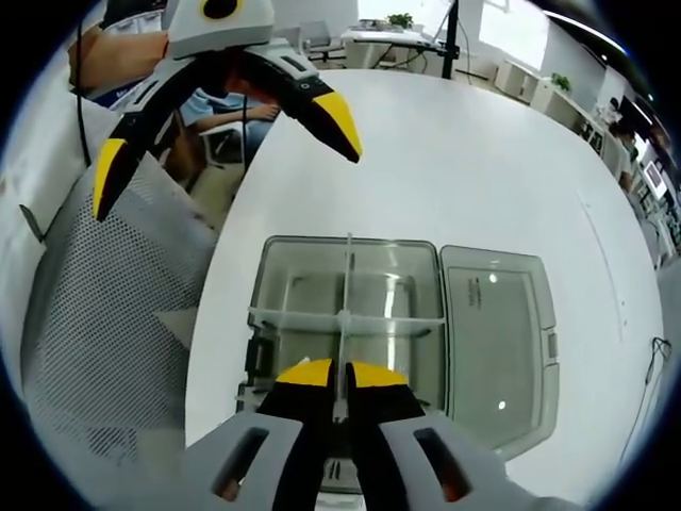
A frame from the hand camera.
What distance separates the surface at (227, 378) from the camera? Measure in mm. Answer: Roughly 148 millimetres from the viewpoint.
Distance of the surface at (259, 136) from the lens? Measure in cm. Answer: Somewhere near 75 centimetres.
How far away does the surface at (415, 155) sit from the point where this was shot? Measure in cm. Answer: That's 26 centimetres.
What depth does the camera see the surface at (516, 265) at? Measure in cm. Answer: It's 15 centimetres away.
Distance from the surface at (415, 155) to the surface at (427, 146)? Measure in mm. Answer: About 35 millimetres.
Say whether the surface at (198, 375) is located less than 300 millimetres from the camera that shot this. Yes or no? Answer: Yes
